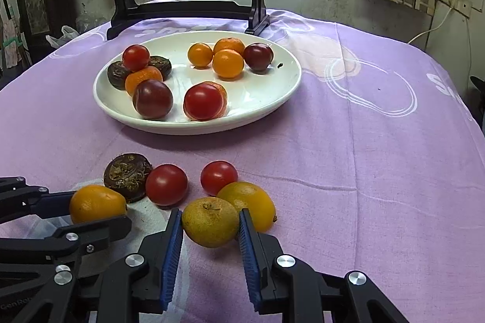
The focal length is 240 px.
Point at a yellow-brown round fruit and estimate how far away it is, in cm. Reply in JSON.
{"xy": [210, 220], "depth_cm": 10.6}
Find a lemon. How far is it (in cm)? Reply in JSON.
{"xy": [93, 201], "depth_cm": 14.3}
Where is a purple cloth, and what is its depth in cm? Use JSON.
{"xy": [375, 166], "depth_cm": 18.9}
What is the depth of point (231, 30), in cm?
43.1
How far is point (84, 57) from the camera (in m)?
0.409
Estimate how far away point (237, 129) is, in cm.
23.7
